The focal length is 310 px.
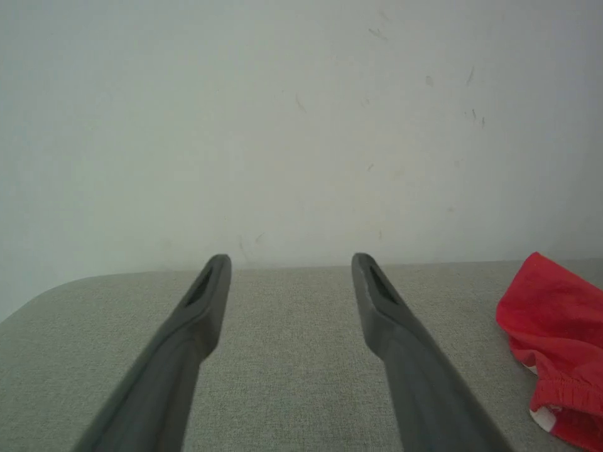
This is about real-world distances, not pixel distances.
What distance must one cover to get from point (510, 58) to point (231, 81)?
1.430 ft

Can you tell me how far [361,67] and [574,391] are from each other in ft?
1.488

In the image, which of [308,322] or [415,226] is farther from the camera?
[415,226]

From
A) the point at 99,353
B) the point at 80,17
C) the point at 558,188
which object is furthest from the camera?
the point at 558,188

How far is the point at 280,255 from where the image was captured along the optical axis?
61.5 centimetres

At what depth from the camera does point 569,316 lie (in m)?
0.259

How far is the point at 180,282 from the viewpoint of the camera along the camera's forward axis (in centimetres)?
43.9

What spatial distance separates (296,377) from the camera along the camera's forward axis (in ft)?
0.878

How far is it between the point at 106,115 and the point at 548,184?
781 millimetres

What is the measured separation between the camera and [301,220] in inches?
22.89

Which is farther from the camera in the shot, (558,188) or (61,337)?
(558,188)

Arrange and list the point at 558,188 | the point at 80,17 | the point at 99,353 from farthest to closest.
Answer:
the point at 558,188 → the point at 80,17 → the point at 99,353

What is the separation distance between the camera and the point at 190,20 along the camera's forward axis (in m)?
0.439

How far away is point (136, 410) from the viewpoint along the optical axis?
0.055m

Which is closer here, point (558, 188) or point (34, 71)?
point (34, 71)

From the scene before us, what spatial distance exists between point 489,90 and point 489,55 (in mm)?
52

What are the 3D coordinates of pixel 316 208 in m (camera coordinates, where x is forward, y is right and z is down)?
(0.570, 0.028, -0.033)

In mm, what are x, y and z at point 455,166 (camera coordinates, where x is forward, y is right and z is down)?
(534, 270, -104)

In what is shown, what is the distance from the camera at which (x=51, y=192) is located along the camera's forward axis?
21.62 inches

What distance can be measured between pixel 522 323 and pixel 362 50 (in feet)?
1.354

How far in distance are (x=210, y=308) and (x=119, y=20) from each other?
0.543 m

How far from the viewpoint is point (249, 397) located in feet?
0.828

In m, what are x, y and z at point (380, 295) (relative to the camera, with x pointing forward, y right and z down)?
(0.081, 0.021, 0.018)
